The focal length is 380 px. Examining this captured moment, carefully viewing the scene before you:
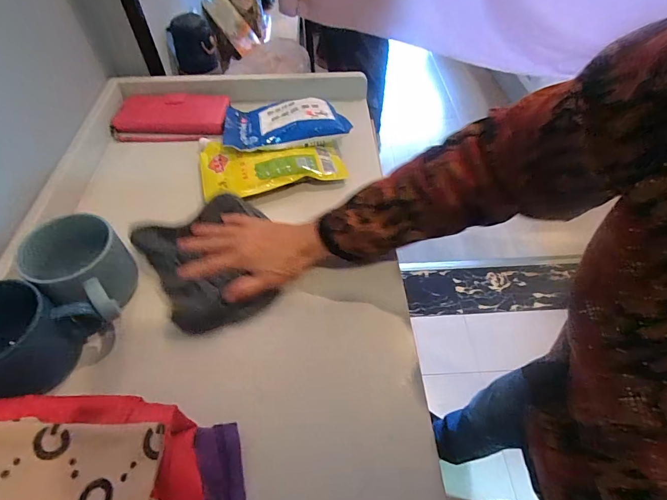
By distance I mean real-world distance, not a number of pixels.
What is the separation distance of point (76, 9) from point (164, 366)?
0.559 meters

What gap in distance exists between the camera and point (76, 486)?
0.236 meters

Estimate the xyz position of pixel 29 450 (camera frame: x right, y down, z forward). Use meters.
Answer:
(-0.193, 0.128, 0.242)

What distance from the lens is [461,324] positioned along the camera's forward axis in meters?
1.239

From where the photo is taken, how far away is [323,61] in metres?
1.176

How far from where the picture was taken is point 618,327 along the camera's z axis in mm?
225

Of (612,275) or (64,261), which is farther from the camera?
(64,261)

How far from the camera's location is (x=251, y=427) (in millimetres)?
329

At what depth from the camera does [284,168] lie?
0.496 meters

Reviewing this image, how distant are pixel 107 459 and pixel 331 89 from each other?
562 mm

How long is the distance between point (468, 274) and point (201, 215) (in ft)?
3.580

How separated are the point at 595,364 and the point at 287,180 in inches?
14.88

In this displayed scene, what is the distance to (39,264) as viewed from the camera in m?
0.331

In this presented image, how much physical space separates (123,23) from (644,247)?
2.329 ft

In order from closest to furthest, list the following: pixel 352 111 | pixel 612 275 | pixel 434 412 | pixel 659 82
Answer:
pixel 659 82, pixel 612 275, pixel 352 111, pixel 434 412

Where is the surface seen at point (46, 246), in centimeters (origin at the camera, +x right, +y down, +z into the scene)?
(-25.8, -0.3, 34.0)

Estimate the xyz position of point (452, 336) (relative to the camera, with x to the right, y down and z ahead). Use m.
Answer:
(0.383, 0.280, 1.217)

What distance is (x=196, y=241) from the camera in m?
0.427

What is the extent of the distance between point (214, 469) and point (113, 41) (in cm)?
64.1

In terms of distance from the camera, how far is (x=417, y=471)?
314mm

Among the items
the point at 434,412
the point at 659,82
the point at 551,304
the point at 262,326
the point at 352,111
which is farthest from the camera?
the point at 551,304

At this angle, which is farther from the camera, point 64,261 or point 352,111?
point 352,111
